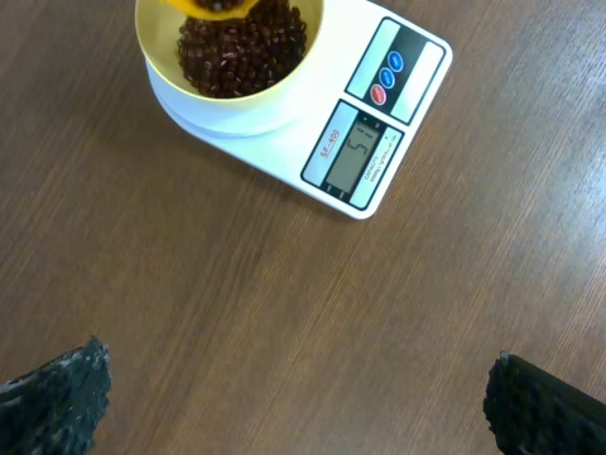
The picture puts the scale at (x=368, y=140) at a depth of 30.7 cm.
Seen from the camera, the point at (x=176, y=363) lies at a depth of 32.1 cm.
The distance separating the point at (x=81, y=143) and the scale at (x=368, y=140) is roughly 23.8 cm.
